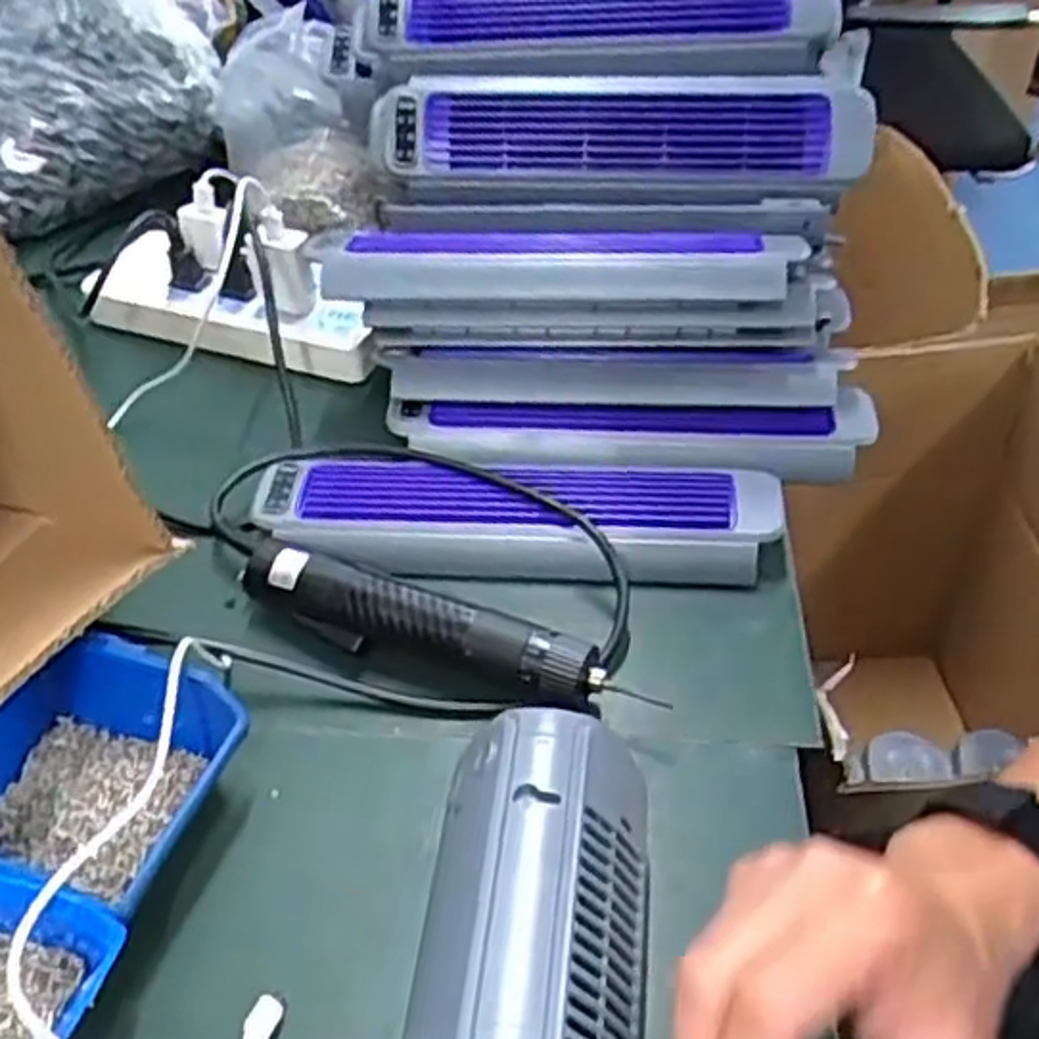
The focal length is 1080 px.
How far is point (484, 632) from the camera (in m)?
0.537
